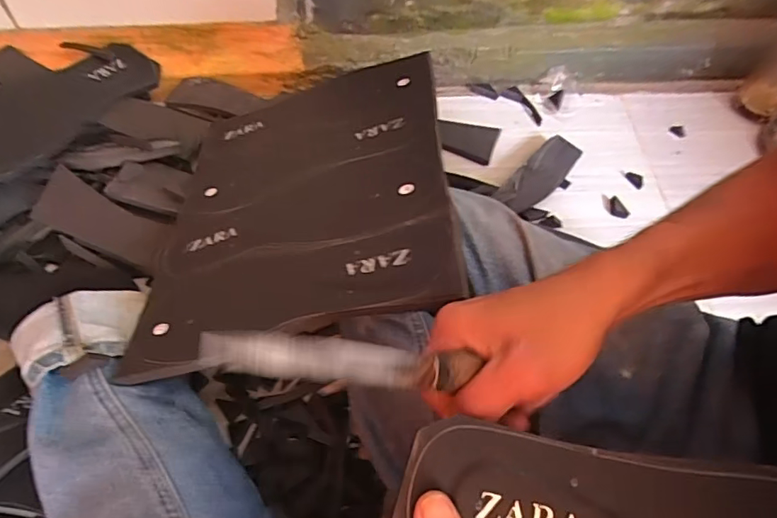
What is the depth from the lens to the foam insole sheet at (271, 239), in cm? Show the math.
Edge pixels: (118, 367), (467, 276)
Real span across the line of sight ≈ 31.5 cm
Apparent span = √((467 − 118)² + (367 − 276)²) = 361 px
Focal length ≈ 510 px
Distance from the camera = focal length × real span ÷ apparent span = 510 × 31.5 ÷ 361 = 44.5 cm
